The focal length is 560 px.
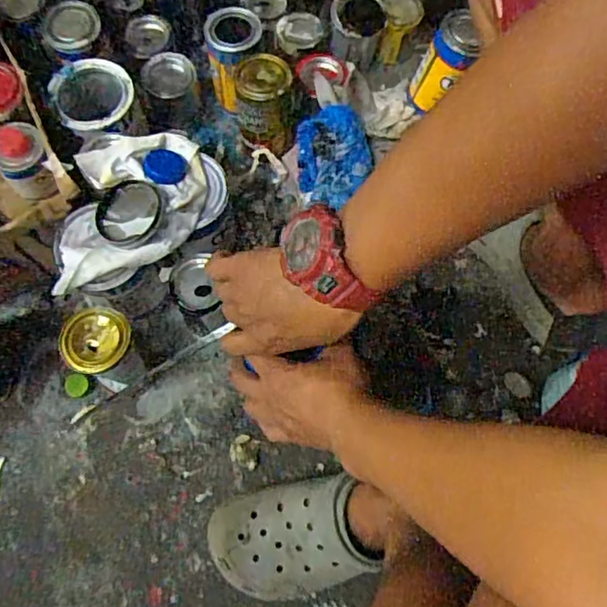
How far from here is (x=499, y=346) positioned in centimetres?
69.9

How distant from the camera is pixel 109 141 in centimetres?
65.0

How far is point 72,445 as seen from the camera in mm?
676

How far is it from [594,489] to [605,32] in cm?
19.0

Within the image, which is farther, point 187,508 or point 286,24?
point 286,24

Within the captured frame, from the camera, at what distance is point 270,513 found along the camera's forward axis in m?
0.603

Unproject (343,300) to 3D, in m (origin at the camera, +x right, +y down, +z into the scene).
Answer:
(0.026, -0.002, 0.364)

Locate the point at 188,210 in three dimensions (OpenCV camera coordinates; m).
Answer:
(-0.128, -0.104, 0.619)

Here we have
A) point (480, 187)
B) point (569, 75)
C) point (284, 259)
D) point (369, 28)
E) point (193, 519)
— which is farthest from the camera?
point (369, 28)

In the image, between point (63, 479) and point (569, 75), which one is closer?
point (569, 75)

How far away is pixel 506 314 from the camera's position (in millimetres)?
712

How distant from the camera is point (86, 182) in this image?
24.86 inches

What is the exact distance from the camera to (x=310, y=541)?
0.589 meters

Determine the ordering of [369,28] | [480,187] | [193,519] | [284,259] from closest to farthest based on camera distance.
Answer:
[480,187] < [284,259] < [193,519] < [369,28]

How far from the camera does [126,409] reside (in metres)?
0.689

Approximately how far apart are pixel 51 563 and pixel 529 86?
67.7cm

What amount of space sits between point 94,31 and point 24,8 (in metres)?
0.084

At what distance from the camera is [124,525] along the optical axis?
0.648 m

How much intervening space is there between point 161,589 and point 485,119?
603 mm

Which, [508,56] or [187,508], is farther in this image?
[187,508]

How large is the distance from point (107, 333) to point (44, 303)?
7.09 inches

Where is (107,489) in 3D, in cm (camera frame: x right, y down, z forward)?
(-23.3, 22.1, 66.0)

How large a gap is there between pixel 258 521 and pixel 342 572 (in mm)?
104
